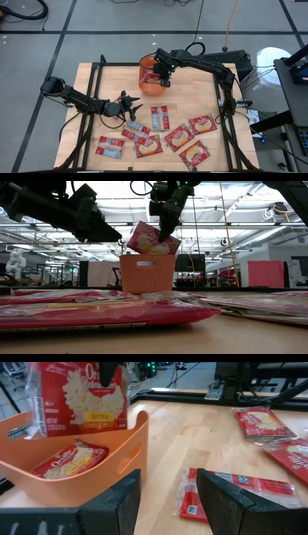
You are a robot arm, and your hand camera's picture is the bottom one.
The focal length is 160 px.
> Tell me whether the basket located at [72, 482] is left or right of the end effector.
left
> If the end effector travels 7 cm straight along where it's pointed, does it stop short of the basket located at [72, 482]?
no
